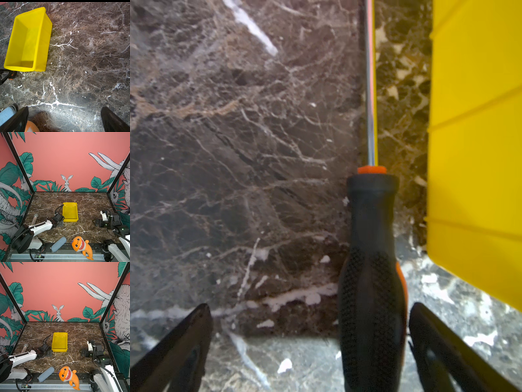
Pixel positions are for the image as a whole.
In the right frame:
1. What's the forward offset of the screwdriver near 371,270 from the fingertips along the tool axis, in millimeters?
6 millimeters
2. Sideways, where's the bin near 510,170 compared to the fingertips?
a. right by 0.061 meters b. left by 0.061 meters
a
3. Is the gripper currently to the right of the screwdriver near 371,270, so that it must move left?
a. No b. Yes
a
